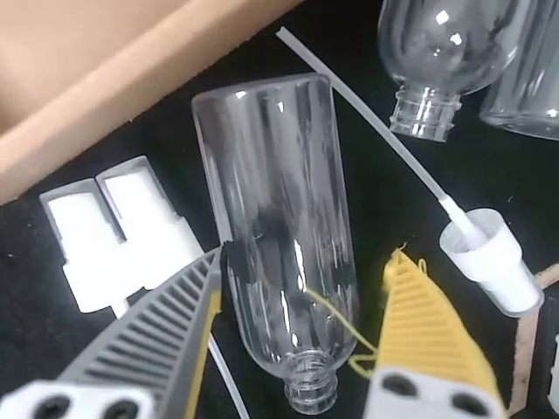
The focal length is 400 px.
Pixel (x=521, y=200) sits 0.160 m from the camera.
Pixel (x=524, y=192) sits 0.159 m from the camera.
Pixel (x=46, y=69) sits 0.146 m from the camera.
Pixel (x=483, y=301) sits 0.168 m from the camera.
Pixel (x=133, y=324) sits 0.094 m from the camera.
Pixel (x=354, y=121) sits 0.152 m from the camera.
